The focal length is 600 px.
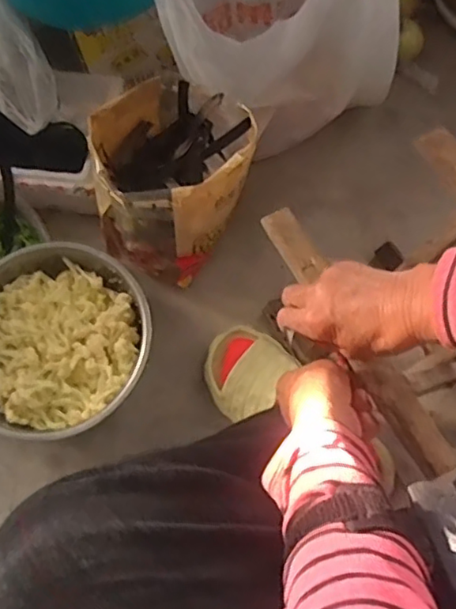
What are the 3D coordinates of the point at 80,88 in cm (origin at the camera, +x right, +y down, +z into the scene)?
(-22.9, -33.3, 90.7)

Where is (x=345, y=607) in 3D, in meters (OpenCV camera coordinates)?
(0.056, 0.143, 0.300)

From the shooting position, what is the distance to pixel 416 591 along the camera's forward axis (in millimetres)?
317

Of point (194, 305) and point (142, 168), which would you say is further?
point (194, 305)

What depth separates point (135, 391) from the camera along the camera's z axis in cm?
79.0

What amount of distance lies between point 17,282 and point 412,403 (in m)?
0.515

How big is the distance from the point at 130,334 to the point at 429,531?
468 millimetres

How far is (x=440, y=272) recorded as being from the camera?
434 mm

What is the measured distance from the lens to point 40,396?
72.4 cm

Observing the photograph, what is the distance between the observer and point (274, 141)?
866mm

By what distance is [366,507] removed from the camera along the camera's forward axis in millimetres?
359

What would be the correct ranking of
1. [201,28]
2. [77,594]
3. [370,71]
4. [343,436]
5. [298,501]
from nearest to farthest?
[77,594]
[298,501]
[343,436]
[201,28]
[370,71]

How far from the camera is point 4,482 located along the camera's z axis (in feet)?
2.456

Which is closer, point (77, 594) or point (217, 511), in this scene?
point (77, 594)

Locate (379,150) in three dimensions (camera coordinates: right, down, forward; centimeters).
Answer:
(23.1, -23.4, 90.9)

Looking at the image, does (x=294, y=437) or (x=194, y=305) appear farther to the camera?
(x=194, y=305)

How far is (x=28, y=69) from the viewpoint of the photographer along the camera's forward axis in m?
0.762

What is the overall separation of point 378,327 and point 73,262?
0.463m

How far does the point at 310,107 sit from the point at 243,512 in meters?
0.603

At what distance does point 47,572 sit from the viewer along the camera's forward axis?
34.7 cm

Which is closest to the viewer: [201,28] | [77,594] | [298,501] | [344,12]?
[77,594]

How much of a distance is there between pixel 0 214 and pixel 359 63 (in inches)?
20.90

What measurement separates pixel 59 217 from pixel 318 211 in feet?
1.231
